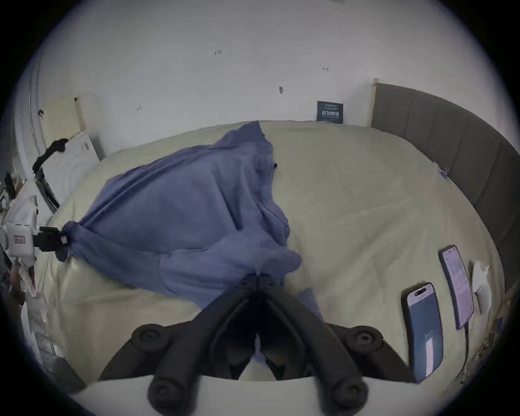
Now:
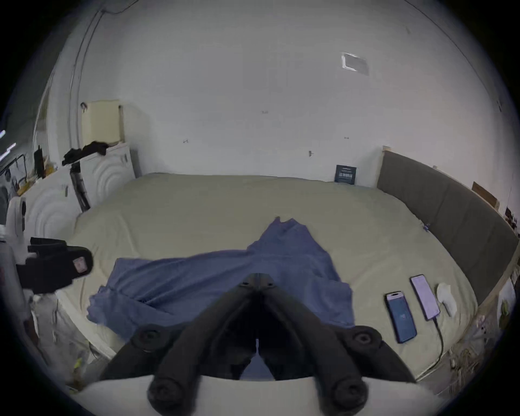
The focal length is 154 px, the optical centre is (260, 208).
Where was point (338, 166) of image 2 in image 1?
[320, 103]
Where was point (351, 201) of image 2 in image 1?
[338, 137]
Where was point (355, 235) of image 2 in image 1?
[345, 177]
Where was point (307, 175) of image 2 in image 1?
[281, 116]
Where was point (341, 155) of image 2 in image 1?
[322, 91]
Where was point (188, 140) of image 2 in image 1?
[141, 107]
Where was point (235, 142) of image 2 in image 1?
[190, 95]
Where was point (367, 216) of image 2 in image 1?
[362, 153]
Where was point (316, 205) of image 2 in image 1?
[285, 142]
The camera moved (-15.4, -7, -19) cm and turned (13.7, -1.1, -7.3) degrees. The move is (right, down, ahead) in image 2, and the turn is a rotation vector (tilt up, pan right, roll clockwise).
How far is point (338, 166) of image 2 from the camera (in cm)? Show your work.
In image 1: (320, 103)
Lens distortion: too large to triangulate
Depth ≈ 104.9 cm
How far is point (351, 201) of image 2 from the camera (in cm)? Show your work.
In image 1: (338, 137)
Lens distortion: too large to triangulate
Depth ≈ 72.4 cm
